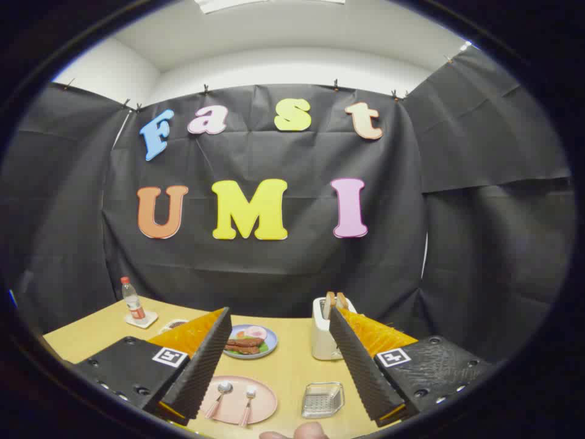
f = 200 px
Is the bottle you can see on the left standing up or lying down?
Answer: Standing upright.
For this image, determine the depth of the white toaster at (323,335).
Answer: 41.4cm
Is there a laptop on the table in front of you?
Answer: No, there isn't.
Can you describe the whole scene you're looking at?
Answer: I'm looking over a light wooden table with a white toaster holding bread, a plate of food, a pink plate with utensils, a clear container and a bottle with a red cap. Behind it hangs a black cloth backdrop with colorful letters spelling "Fast UMI". My two gripper jaws, with orange parts and square markers, reach in from the lower left and right.
